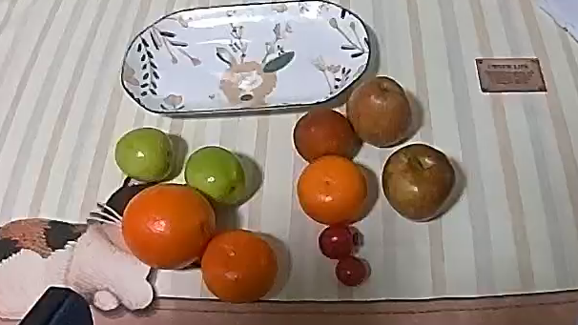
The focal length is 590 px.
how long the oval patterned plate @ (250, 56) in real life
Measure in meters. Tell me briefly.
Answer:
Approximately 0.276 m.
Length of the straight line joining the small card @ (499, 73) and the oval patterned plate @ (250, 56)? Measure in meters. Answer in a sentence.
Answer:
It comes to 0.276 m.
